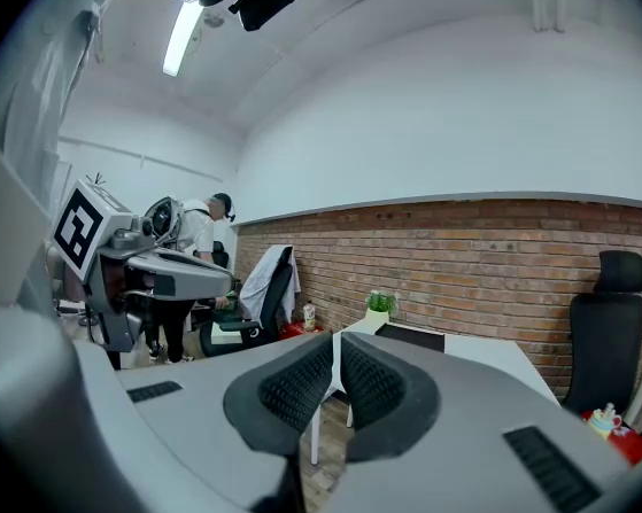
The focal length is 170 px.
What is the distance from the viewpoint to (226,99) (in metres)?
1.833

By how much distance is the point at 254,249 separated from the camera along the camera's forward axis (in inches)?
87.09

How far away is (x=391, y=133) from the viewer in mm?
871

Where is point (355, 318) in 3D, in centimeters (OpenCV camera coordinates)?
(23.1, 42.7, 114.3)

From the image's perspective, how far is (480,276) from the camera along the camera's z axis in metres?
0.660

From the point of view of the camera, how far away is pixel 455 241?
0.755 meters

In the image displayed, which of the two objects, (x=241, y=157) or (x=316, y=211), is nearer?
(x=316, y=211)

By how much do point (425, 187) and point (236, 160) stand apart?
9.905 ft

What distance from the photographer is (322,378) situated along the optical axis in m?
0.095

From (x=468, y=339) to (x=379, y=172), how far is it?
1.034m

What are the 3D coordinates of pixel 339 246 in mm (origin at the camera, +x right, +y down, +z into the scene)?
(136, -76, 1277)

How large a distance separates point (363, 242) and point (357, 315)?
493 mm

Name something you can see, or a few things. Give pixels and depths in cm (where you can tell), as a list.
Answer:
- table (481, 355): 48.5 cm
- box (410, 340)

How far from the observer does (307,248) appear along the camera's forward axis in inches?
59.62

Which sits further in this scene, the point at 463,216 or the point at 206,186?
the point at 206,186

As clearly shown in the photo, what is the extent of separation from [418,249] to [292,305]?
1.050 meters

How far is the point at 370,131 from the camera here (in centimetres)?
96.9

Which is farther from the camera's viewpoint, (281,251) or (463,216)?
(281,251)
